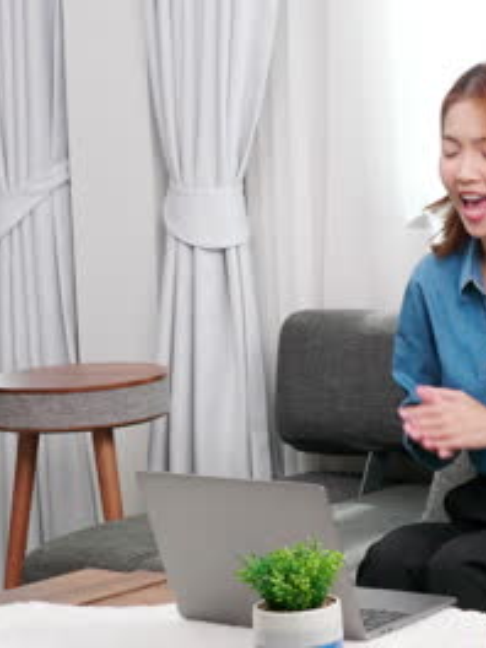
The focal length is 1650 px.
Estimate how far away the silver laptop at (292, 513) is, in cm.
171.8
